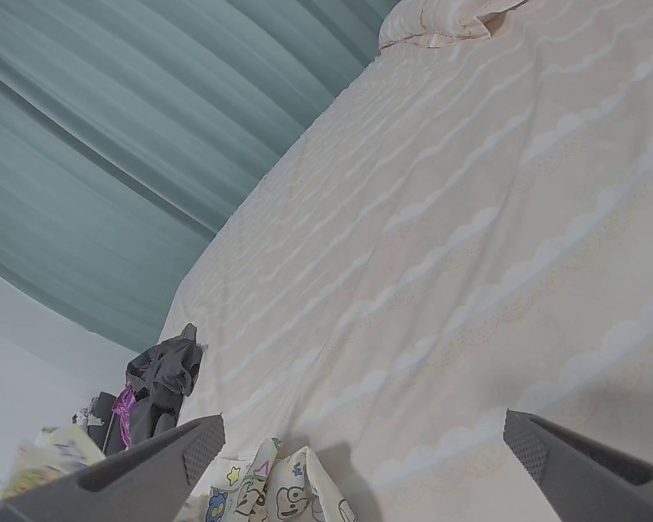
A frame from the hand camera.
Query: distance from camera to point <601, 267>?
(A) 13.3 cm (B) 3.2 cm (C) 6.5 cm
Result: A
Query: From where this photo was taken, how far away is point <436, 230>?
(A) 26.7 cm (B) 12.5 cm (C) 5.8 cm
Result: A
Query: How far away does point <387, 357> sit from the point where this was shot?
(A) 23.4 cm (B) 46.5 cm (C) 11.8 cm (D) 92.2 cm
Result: A
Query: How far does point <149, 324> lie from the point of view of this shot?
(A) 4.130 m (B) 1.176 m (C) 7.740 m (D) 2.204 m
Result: D
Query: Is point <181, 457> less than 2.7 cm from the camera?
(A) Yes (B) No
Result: B
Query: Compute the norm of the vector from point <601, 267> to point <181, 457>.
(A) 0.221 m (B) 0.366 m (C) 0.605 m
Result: A
